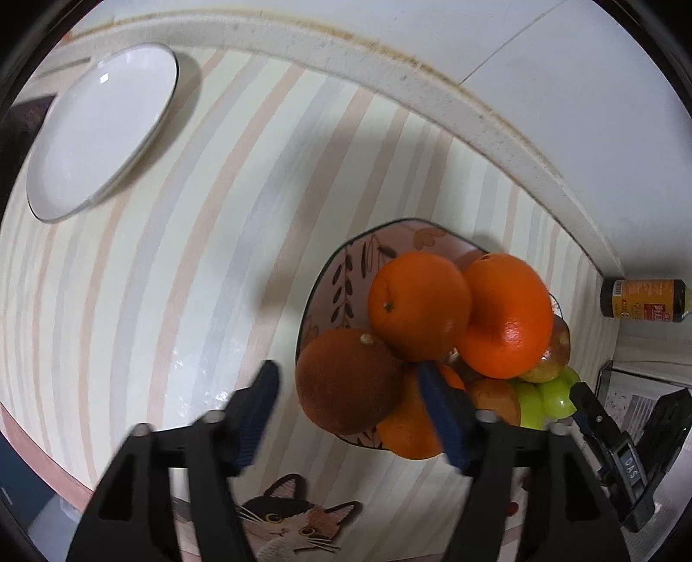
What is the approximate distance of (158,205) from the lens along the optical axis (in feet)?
0.47

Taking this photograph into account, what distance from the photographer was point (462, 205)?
204 mm

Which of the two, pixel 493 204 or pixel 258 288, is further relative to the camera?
pixel 493 204

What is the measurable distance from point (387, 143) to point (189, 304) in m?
0.19

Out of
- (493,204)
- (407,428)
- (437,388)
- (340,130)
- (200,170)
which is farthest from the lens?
(493,204)

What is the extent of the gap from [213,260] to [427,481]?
27.1 centimetres

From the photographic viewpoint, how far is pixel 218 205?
15.6 cm

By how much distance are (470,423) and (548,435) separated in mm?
31

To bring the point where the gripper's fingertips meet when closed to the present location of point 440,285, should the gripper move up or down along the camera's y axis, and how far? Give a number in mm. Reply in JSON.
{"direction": "up", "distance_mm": 39}

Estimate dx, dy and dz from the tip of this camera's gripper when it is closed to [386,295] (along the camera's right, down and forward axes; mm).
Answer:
(20, -34, 6)

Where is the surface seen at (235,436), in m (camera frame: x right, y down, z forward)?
(-0.034, 0.043, 0.067)

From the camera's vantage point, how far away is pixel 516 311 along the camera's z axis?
0.13 m

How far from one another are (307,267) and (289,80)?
0.16 metres

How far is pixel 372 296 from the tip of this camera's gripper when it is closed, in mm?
39

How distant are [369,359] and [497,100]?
8.74 inches

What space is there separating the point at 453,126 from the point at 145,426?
0.28 metres

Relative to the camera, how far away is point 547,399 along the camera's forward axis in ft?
0.59

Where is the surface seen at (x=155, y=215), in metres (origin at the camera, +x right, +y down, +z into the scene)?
(-0.135, -0.055, 0.144)

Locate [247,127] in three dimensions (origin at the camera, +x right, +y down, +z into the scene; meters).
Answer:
(-0.075, -0.123, 0.158)

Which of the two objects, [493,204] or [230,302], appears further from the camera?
[493,204]

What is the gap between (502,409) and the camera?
0.14 metres

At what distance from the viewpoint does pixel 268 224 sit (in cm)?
16.6

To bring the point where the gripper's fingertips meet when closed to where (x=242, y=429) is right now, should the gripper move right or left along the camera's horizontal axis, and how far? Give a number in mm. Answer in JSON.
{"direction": "left", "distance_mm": 32}

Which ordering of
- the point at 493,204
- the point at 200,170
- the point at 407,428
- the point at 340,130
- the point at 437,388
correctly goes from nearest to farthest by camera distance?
the point at 437,388
the point at 407,428
the point at 200,170
the point at 340,130
the point at 493,204

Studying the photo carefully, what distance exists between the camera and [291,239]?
17.0cm

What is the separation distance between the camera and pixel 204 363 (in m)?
0.16

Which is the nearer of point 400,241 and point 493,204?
point 400,241
